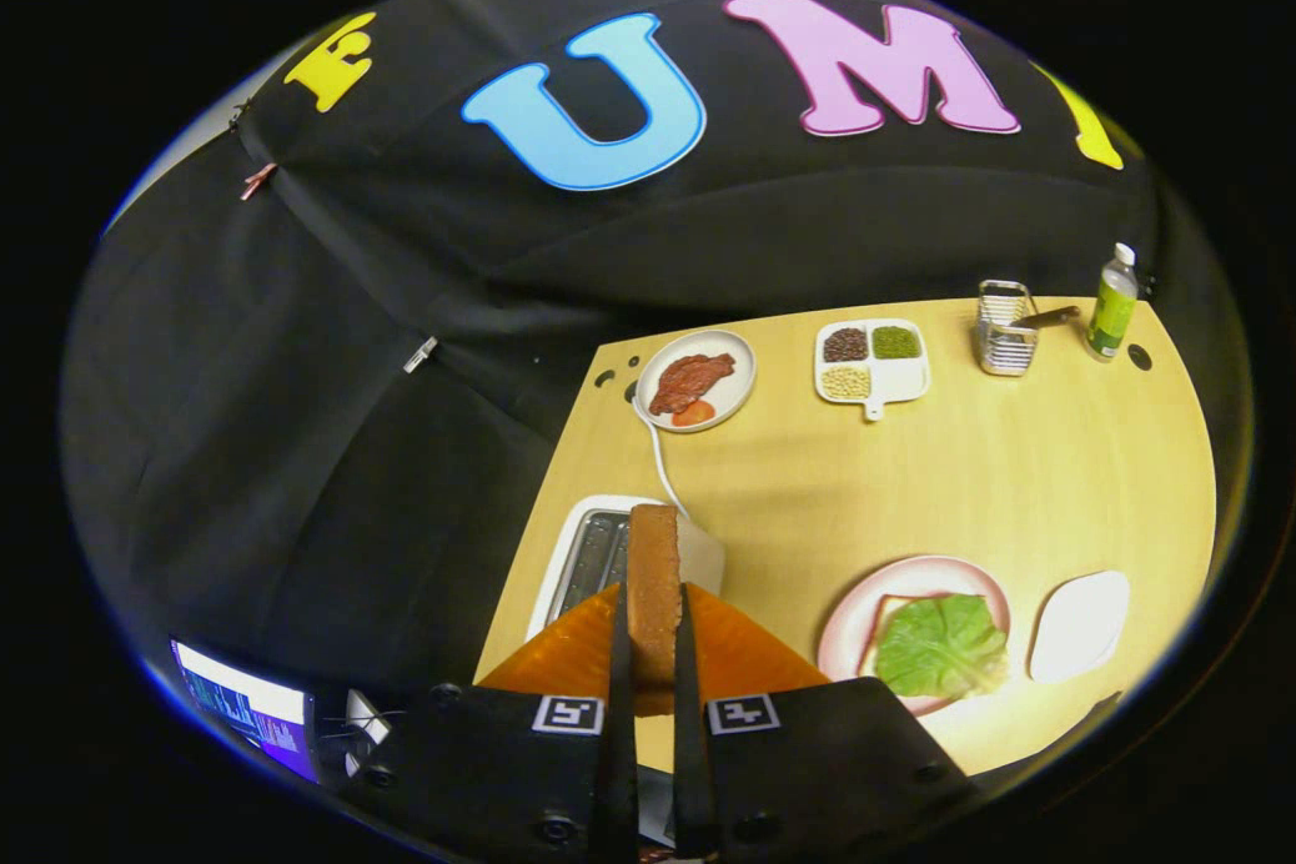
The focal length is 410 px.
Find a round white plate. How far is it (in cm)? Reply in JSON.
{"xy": [712, 341], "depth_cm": 68.6}
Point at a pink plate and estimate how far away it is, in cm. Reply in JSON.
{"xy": [928, 574], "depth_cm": 32.9}
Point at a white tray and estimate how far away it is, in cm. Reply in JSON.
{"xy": [900, 375], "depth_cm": 47.8}
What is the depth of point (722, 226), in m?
0.563
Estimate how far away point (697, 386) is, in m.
0.633
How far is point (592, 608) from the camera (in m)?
0.120
